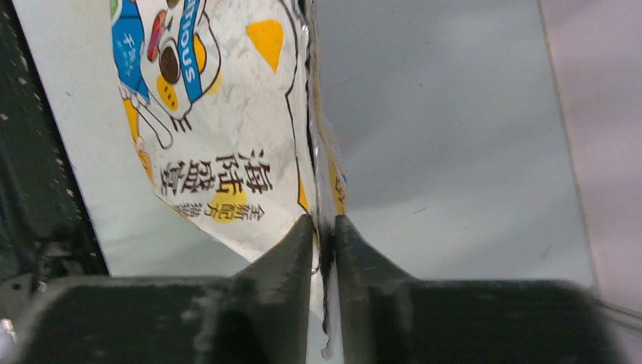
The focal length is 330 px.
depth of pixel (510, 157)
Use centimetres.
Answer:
52.0 centimetres
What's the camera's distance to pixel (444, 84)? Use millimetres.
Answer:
480 millimetres
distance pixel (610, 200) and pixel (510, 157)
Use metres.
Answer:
0.191 metres
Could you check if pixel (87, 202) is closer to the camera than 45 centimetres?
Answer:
Yes
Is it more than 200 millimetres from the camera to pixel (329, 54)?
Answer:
Yes
